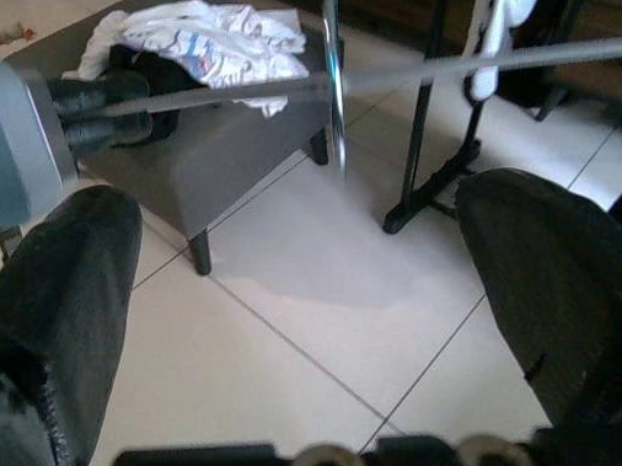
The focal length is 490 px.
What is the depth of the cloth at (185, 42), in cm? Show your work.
Actual span ≈ 38.7 cm
Opposite edges: (92, 36), (303, 50)
Apparent span = √((303 − 92)² + (50 − 36)²) = 211 px
Depth = focal length × actual span ÷ apparent span = 490 × 38.7 ÷ 211 = 89.9 cm
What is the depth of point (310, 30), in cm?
101.2
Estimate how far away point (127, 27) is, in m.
0.81
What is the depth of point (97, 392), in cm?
7.3
